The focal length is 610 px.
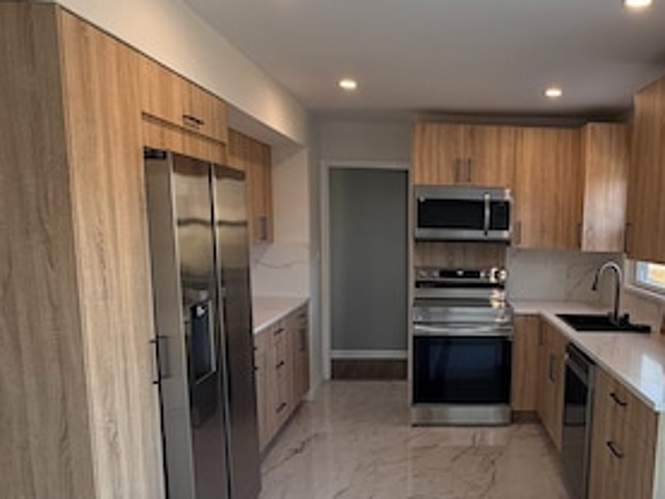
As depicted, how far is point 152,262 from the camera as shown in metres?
2.46

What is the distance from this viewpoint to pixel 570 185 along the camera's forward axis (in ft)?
14.9

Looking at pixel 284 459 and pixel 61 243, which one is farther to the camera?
pixel 284 459

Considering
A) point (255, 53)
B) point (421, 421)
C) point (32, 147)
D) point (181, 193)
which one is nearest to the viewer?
point (32, 147)

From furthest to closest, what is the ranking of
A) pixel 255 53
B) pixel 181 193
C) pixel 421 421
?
pixel 421 421
pixel 255 53
pixel 181 193

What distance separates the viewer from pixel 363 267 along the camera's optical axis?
6.86m

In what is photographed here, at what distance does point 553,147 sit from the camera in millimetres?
4551

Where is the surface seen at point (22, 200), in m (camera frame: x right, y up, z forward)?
(-0.85, 0.12, 2.08)

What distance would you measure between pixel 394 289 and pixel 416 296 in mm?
2016

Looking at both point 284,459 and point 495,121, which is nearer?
point 284,459

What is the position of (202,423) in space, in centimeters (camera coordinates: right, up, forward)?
(-49, -73, 262)

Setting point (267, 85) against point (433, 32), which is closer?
point (433, 32)

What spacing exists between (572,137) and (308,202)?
2207mm

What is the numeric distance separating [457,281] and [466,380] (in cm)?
83

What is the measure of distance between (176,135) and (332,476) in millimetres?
2098

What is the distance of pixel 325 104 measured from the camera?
5094 mm

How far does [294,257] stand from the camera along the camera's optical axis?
5264 mm

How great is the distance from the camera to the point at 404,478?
355 centimetres

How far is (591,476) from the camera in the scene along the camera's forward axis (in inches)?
106

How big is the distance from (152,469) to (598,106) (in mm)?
3744

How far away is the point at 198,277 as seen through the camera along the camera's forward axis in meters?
2.63

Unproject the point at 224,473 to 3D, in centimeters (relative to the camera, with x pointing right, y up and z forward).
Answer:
(-45, -101, 279)

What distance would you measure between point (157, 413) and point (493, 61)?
2402 millimetres
